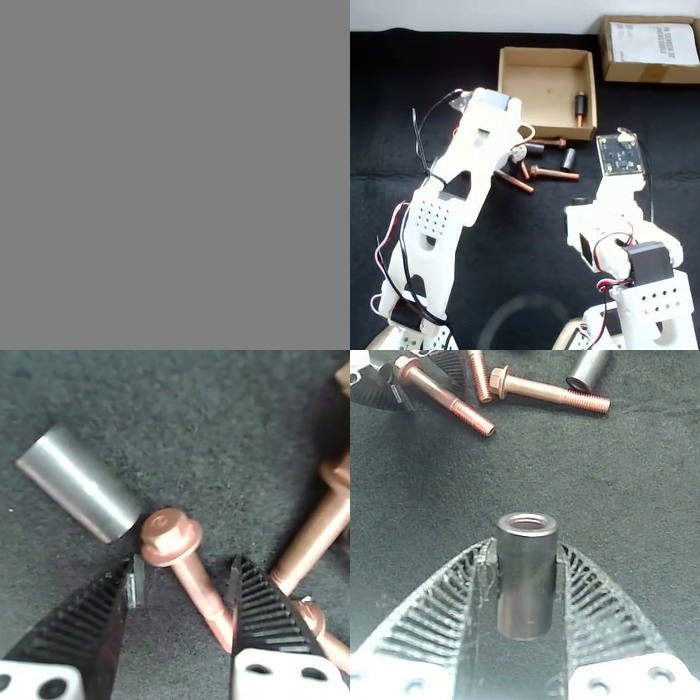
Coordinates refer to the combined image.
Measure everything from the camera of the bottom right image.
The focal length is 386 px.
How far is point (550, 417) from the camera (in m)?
0.25
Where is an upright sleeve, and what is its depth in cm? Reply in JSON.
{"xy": [526, 571], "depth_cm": 11.7}
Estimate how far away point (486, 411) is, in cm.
25.4
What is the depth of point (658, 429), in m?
0.24
